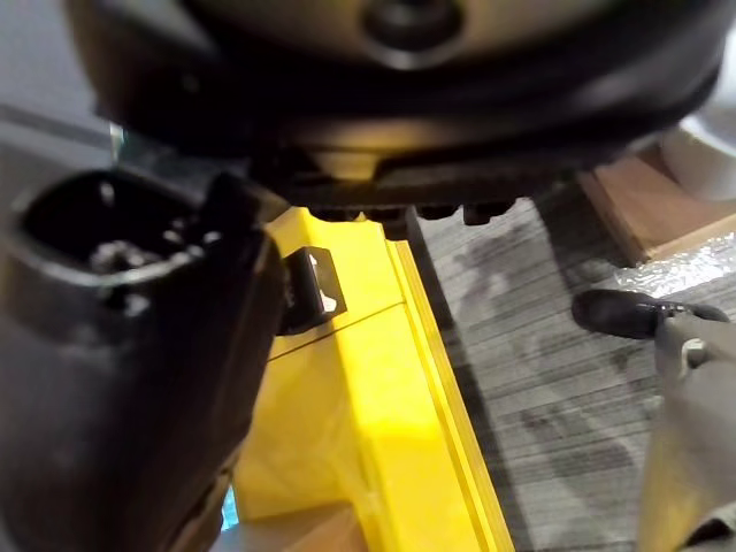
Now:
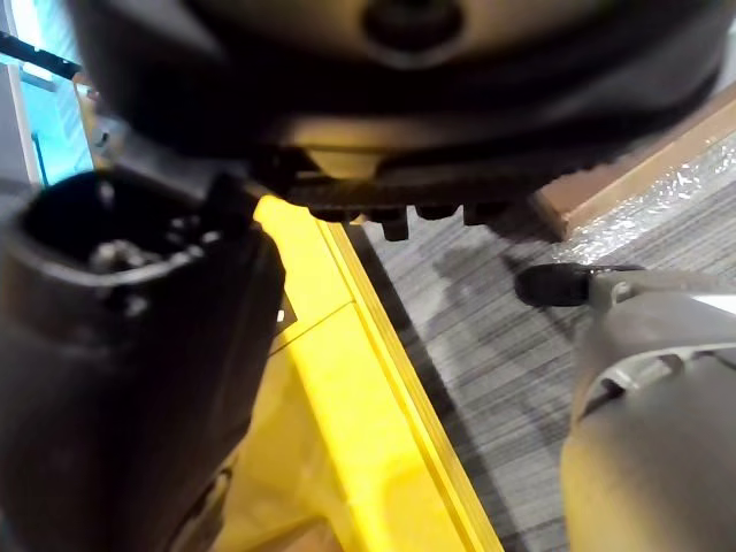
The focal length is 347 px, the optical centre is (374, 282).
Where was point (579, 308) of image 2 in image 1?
[640, 342]
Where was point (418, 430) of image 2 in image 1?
[451, 440]
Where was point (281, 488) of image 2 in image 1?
[310, 465]
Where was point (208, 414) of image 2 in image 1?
on the gripper
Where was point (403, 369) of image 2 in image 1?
[444, 377]
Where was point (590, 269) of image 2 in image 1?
[661, 304]
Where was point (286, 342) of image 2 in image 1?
[333, 330]
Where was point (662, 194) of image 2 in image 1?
out of view
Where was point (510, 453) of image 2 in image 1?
[537, 473]
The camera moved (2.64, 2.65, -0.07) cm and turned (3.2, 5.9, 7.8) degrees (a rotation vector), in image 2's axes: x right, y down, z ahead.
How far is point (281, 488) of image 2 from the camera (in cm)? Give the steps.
Same point in image 1: (310, 465)
Lens distortion: small
With the camera's turn undone = (310, 465) rotated by (-3.2, -5.9, -7.8) degrees = (298, 505)
Disparity in x = 298 - 281 = 17 px
Pixels from centre = 298 - 374 = -76 px
Depth = (focal length × move right - pixels from centre × move ahead) / disparity = (347 × 2.64 - (-76) × (-0.07)) / 17 = (916.08 - 5.32) / 17 = 910.76 / 17 = 53.6 cm
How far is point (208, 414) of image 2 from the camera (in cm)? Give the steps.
Same point in image 1: it moves with the camera, so can't triangulate
Depth ≈ 5.5 cm
